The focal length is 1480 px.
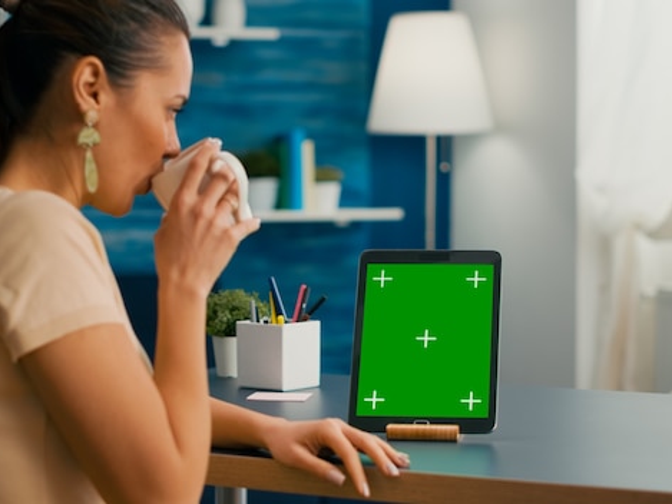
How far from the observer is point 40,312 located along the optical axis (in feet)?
4.49

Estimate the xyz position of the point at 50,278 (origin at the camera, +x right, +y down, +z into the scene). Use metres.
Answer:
(-0.27, 0.02, 1.38)

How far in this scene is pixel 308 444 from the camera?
1854 millimetres

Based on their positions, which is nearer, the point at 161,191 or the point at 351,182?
the point at 161,191

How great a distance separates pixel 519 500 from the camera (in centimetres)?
173

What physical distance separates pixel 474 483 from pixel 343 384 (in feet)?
2.36

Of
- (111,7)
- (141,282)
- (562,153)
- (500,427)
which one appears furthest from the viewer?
(562,153)

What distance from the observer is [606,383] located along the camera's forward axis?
439cm

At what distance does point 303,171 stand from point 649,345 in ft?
3.90

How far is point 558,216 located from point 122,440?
3.36 metres

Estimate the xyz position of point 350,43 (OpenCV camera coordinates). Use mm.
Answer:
(48, -693, 4928)

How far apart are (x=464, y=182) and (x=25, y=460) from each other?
147 inches

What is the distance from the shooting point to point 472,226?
5041mm

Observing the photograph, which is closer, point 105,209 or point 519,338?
point 105,209

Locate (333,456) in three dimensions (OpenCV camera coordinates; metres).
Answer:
(0.00, 0.26, 1.86)

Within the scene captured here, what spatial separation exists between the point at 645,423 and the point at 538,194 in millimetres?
2663

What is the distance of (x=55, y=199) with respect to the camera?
56.2 inches

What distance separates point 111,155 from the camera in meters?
1.55

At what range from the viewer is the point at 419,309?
2.07 metres

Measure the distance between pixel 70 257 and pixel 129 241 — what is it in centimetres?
333

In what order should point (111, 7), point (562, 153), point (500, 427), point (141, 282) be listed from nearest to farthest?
1. point (111, 7)
2. point (500, 427)
3. point (141, 282)
4. point (562, 153)

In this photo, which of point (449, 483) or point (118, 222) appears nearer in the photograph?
point (449, 483)

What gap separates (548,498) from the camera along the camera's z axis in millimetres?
1720
